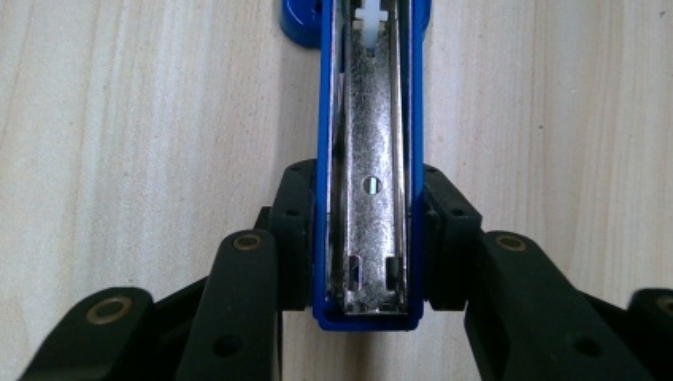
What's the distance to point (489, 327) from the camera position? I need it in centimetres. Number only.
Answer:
6.7
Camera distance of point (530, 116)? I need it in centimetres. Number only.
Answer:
12.2
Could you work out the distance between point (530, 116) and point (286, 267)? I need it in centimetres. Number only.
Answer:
10.4
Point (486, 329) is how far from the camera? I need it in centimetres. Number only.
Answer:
6.7
